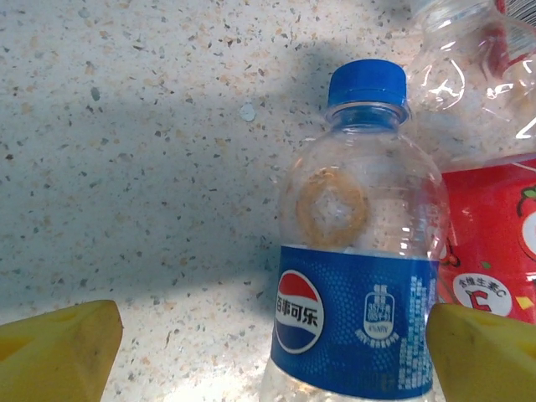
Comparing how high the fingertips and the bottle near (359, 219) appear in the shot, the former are lower.
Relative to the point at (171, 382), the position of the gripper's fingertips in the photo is higher.
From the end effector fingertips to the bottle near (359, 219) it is 4.1 cm.
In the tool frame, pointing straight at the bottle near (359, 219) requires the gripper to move up.
